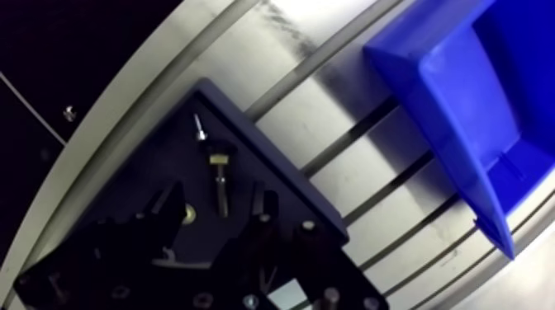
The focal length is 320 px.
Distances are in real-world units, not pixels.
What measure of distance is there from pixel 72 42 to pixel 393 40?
1246 mm

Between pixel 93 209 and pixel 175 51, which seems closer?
pixel 175 51

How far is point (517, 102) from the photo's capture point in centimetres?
18.0

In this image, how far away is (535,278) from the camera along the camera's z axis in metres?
0.268

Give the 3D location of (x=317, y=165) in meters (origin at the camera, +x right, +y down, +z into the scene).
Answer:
(0.027, 0.001, 0.200)

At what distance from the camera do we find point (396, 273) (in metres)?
0.245

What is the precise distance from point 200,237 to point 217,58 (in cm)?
11.6

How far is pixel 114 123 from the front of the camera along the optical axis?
0.175 m

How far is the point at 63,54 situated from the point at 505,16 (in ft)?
4.355

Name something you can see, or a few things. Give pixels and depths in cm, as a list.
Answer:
- blue bin (429, 90): 10.3 cm

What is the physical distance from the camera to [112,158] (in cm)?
18.6

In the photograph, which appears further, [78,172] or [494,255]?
[494,255]

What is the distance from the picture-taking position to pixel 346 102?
17.9 cm

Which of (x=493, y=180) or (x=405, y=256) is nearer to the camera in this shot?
(x=493, y=180)

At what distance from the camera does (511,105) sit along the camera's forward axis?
0.182 meters

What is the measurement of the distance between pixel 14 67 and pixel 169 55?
4.505ft

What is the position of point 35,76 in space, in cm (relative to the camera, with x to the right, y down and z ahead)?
(-99.0, -36.3, 100.3)

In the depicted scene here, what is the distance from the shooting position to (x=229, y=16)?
0.522ft
